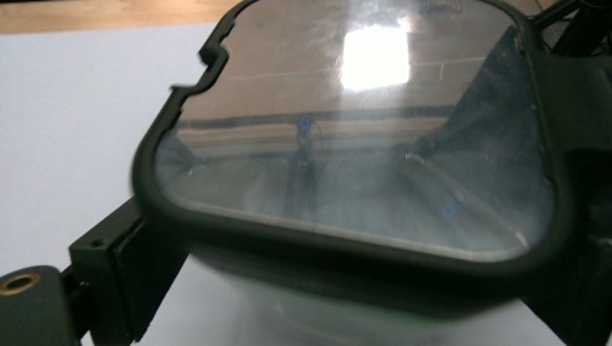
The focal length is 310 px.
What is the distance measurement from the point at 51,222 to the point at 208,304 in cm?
9.8

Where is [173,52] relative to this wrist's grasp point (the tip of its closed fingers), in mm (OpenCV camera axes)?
(-107, -99, 121)

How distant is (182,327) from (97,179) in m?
0.099

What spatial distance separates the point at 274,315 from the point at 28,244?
0.127m

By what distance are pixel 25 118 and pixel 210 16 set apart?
6.31 inches

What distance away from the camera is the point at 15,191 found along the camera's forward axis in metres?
0.170

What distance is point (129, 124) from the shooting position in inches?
7.57

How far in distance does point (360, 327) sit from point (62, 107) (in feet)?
0.749

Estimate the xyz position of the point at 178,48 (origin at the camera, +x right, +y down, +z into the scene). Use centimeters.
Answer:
(-9.6, -9.5, 23.6)

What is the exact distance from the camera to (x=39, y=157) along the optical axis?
0.600ft

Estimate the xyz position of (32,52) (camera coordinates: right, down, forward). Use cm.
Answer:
(-21.9, -9.8, 25.0)

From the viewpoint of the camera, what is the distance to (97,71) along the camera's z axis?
22.8 centimetres

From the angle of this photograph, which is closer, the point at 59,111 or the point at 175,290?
the point at 175,290

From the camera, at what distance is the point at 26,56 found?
0.247 meters

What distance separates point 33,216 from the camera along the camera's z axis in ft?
0.524

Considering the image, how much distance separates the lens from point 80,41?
25.4 cm

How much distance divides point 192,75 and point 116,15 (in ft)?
0.512

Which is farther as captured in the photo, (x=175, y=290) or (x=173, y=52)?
(x=173, y=52)

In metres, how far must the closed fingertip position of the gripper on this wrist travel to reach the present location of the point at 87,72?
0.220

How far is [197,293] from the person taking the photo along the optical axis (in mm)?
130

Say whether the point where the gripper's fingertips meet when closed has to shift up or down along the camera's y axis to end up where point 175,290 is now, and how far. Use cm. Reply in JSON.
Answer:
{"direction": "down", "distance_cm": 4.1}

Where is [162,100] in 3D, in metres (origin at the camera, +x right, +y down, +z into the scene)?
(-0.092, -0.048, 0.203)

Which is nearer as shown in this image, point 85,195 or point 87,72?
point 85,195

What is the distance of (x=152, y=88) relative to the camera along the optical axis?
0.210m
